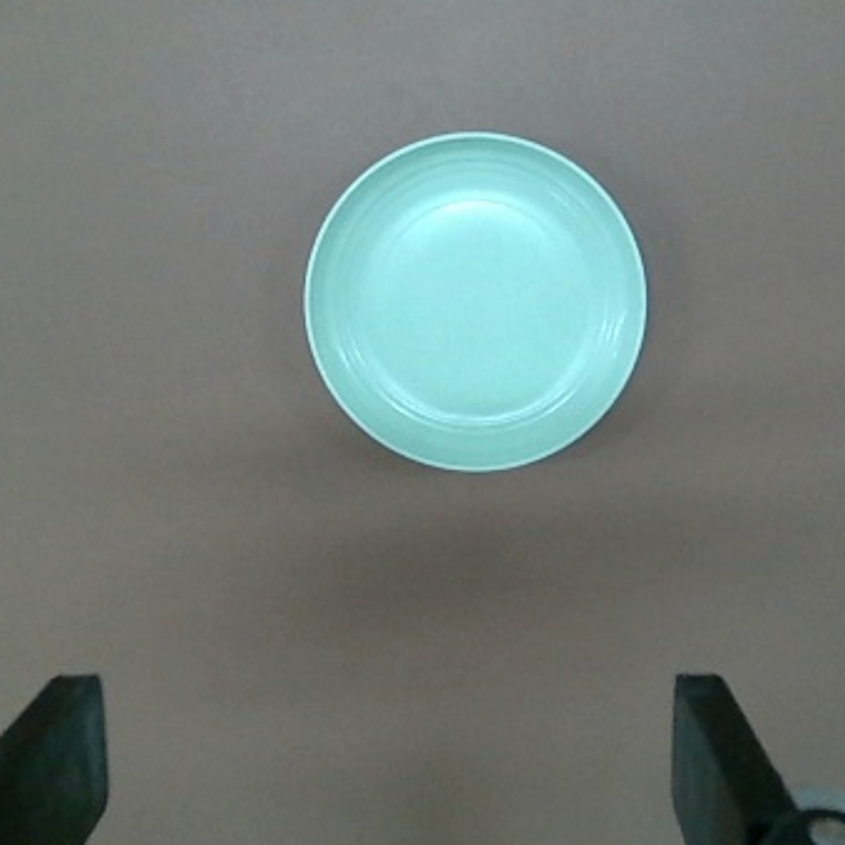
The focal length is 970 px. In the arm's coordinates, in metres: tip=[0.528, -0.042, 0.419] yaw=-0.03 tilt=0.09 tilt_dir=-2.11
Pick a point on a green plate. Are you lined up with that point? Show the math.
Green plate: pixel (475, 269)
Where the gripper would land: (467, 316)
Offset right in the picture ~ 0.005 m
Offset up in the picture ~ 0.028 m
Picture right, in the arm's axes = (cos(yaw), sin(yaw)) = (cos(-0.03), sin(-0.03)) = (1.000, -0.030)
Picture up, in the arm's axes = (-sin(yaw), cos(yaw)) = (0.030, 1.000)
Move = offset right * picture right + offset up * picture up = 0.005 * (1.000, -0.030) + 0.028 * (0.030, 1.000) = (0.006, 0.028) m
Goal = tip + move = (0.528, -0.042) + (0.006, 0.028) = (0.534, -0.014) m
Length of the move = sqrt(0.006**2 + 0.028**2) = 0.029 m
Lined up (within 0.02 m)? 0.029 >= 0.02, so no
